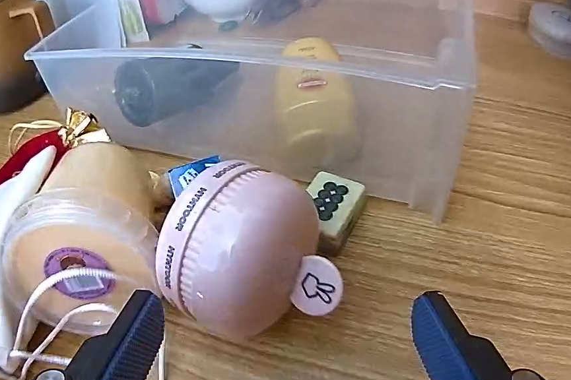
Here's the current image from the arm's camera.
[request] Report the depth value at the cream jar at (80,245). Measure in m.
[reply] ~0.133 m
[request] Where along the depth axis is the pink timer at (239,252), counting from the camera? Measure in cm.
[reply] ~12.1 cm
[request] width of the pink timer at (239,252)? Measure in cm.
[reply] ~6.0 cm
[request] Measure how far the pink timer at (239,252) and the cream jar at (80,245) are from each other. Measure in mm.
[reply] ~61 mm
